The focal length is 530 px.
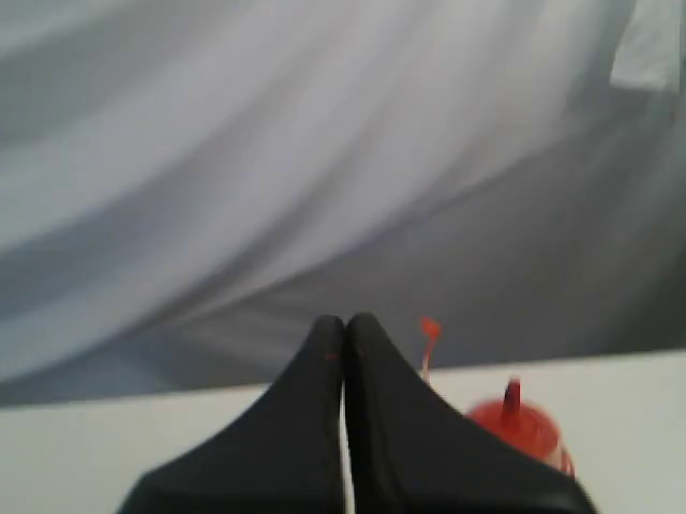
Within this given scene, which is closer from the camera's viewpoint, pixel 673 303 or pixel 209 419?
pixel 209 419

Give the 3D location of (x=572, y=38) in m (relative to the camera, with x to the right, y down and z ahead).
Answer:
(0.402, -0.340, 0.927)

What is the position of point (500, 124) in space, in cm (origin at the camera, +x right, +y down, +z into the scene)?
(29.7, -20.4, 99.2)

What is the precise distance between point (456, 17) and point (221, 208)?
0.555 meters

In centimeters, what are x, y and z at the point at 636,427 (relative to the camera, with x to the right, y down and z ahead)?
(28.6, 18.9, 51.8)

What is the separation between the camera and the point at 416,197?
1.047m

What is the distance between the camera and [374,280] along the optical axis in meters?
1.125

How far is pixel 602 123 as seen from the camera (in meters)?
1.025

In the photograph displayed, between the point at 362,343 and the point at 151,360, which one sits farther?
the point at 151,360

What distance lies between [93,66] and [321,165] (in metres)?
0.425

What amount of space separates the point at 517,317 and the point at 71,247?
0.958 meters

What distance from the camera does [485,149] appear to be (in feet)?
3.327

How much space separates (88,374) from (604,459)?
1087 millimetres

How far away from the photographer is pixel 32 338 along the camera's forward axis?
3.750 feet

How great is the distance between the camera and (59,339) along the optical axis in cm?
115.2

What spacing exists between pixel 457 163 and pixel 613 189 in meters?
0.349

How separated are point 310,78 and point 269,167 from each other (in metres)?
0.184

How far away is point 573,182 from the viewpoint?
42.47 inches

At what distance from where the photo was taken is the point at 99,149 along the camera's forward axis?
0.978 metres

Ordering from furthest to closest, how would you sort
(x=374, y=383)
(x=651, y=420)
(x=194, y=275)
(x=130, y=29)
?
(x=194, y=275)
(x=130, y=29)
(x=651, y=420)
(x=374, y=383)

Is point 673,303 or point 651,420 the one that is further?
point 673,303

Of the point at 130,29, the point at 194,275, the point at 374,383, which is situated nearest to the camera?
the point at 374,383

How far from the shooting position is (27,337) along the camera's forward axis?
1.140m
